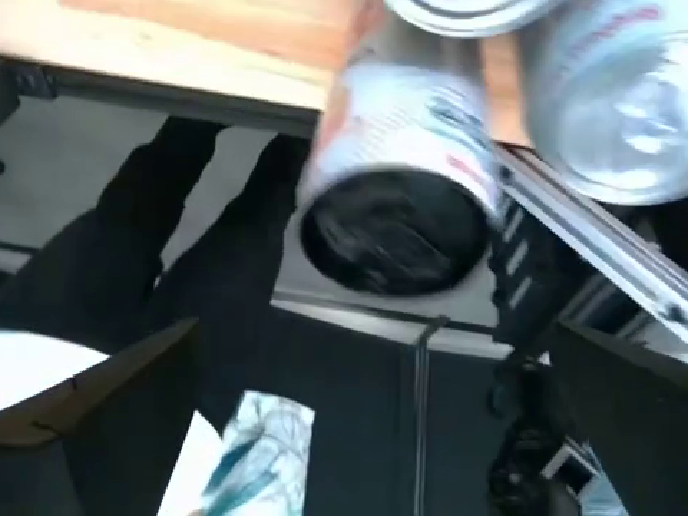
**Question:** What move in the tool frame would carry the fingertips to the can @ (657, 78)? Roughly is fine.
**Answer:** It's 0.07 meters right, 0.06 meters up and 0.03 meters forward in the gripper's frame.

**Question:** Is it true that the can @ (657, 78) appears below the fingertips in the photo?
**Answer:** Nope.

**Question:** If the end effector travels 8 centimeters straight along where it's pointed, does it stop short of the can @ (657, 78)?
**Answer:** Nope

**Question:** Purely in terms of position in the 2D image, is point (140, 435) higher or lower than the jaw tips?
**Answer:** Point (140, 435) is lower in the 2D image.

